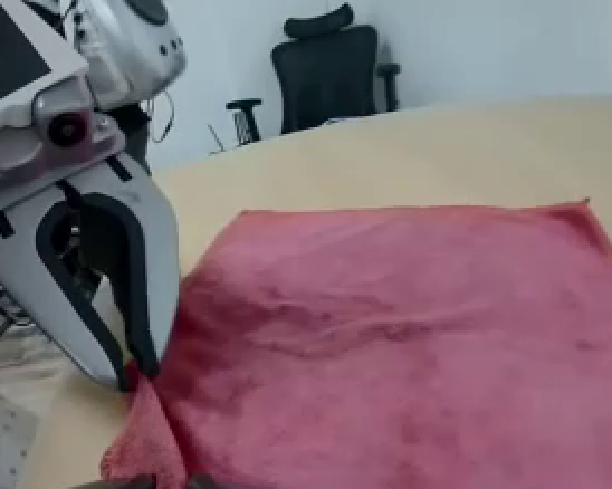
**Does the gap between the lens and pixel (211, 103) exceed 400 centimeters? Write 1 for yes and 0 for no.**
0

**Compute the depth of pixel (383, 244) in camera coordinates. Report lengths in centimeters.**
Roughly 22.4 centimeters

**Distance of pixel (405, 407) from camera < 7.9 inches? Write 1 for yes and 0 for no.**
1

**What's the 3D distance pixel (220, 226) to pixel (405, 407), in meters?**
Roughly 0.208 meters

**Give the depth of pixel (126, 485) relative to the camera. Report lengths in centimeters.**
Roughly 7.4 centimeters

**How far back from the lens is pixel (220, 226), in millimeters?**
Roughly 286 millimeters

